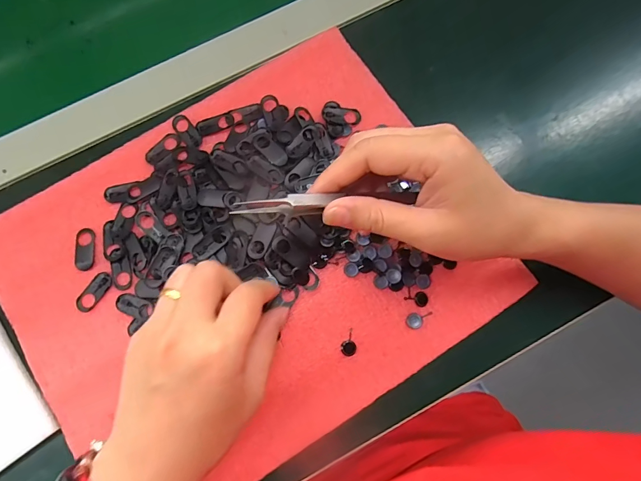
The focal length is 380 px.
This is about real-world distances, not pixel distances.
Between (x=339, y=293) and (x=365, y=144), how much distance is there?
118mm

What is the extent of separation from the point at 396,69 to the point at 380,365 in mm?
256

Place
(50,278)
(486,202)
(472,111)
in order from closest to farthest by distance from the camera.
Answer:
(486,202)
(50,278)
(472,111)

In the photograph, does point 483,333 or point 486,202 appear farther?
point 483,333

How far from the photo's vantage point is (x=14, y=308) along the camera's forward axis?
0.261 metres

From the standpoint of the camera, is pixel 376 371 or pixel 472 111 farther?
pixel 472 111

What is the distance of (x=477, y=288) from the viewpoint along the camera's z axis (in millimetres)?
297

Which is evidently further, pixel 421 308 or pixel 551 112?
pixel 551 112

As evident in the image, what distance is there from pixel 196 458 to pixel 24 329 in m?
0.175

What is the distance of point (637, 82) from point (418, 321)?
0.286 meters

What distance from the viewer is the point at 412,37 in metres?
0.352

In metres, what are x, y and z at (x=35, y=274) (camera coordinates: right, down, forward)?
(-0.211, 0.026, 0.265)

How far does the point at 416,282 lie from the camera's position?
0.292m

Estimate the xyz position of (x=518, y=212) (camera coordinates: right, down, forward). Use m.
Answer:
(0.106, -0.015, 0.220)

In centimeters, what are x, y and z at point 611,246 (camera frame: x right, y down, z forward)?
(18.1, 0.4, 26.1)

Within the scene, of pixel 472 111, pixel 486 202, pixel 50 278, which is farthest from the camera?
pixel 472 111

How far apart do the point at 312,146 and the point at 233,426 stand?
0.670 ft

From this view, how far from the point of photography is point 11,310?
0.262 meters

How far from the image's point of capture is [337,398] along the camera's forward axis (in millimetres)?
270

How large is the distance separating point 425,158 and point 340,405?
6.87 inches

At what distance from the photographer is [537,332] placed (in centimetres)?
30.7

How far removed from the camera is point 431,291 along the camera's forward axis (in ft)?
0.964

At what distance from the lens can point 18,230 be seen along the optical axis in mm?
270
